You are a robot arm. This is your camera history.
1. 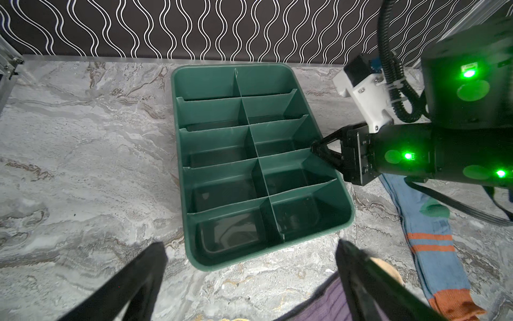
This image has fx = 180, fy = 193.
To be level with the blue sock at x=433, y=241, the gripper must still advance 17 cm.
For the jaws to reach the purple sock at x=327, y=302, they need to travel 11 cm to the right, 22 cm down and 8 cm forward.
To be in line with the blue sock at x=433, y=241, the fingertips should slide 35 cm to the right.
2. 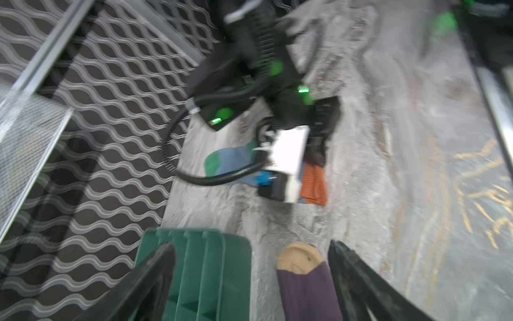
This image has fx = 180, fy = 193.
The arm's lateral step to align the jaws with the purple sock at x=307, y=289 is 8 cm to the right.
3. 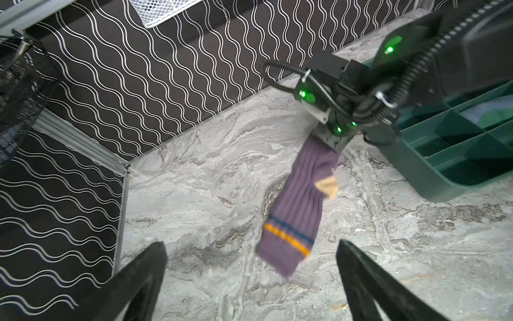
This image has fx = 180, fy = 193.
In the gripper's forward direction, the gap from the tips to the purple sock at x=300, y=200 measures 21 cm.
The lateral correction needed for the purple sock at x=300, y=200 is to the right.
